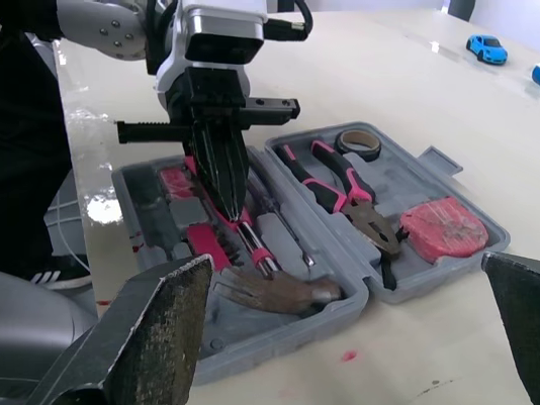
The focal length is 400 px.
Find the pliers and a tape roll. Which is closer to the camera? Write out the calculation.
Pliers: pixel (356, 202), depth: about 30.5 cm
Tape roll: pixel (361, 141), depth: about 37.2 cm
Compare the depths: 30.5 < 37.2
Closer: pliers
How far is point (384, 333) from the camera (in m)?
0.235
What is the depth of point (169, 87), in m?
0.267
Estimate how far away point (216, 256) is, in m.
0.250
